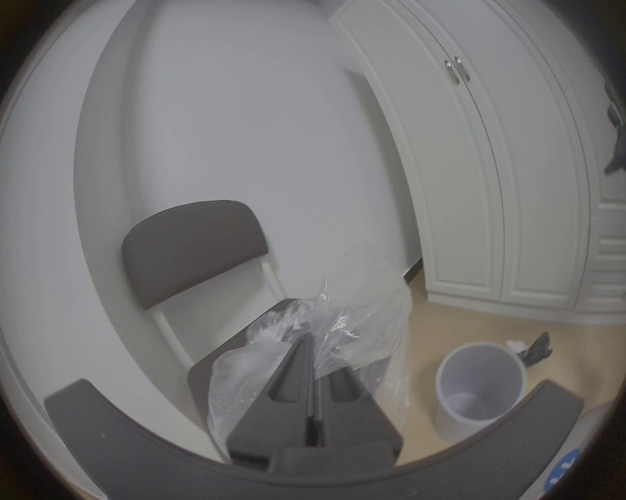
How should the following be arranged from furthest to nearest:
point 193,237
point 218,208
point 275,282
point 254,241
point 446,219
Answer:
point 446,219, point 275,282, point 254,241, point 218,208, point 193,237

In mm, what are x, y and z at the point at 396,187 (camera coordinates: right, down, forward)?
(555, -420, 1013)

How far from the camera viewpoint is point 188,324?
16.63 inches

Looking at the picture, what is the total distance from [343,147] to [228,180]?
1.914 ft

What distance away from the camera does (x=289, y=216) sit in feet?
2.055

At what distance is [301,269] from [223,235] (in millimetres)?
328

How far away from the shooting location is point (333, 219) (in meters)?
0.736

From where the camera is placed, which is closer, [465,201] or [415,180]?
[465,201]

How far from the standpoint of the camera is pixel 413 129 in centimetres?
56.4

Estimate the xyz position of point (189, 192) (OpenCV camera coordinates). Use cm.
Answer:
(-38.9, -18.3, 44.0)

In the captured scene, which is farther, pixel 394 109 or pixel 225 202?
pixel 394 109

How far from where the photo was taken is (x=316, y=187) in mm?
686

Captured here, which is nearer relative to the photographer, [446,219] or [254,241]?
[254,241]

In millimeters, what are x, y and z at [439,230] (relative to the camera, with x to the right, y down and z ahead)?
(587, -94, 662)

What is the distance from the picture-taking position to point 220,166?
486 mm

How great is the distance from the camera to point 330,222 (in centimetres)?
72.8

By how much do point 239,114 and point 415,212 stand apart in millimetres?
876

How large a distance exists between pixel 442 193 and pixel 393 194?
0.424 metres

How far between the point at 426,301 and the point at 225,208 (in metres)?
1.101

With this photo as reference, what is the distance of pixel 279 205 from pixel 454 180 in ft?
2.340

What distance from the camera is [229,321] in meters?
0.497

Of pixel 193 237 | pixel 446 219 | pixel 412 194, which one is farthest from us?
pixel 412 194

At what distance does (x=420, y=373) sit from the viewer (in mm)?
485
